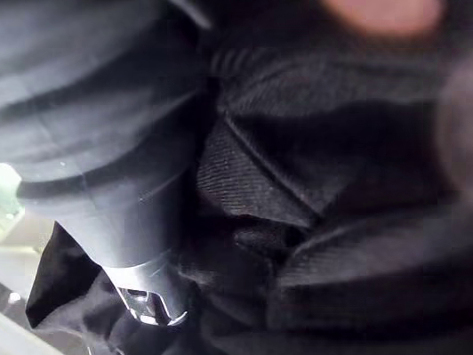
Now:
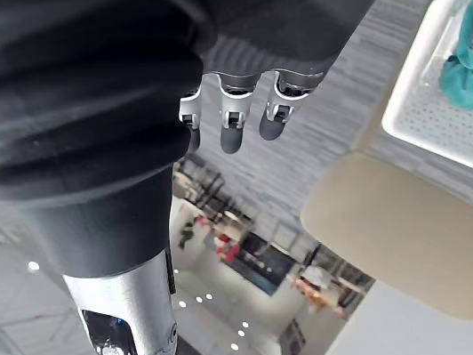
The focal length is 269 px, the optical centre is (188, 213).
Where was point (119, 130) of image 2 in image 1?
on the gripper
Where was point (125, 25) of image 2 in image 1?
on the gripper
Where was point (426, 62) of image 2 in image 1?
out of view
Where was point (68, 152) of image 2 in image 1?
on the gripper
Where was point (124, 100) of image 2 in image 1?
on the gripper
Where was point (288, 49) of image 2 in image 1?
on the gripper
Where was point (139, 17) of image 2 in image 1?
on the gripper
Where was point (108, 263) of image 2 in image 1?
on the gripper
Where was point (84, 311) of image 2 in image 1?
on the gripper
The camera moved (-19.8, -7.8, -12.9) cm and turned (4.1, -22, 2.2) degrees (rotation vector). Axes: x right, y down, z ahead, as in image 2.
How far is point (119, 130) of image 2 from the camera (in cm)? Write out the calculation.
Same point in image 1: it moves with the camera, so can't triangulate
Depth by eye ~ 5.5 cm
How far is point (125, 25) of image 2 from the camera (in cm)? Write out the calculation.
Same point in image 1: it moves with the camera, so can't triangulate
Depth by eye ~ 4.2 cm
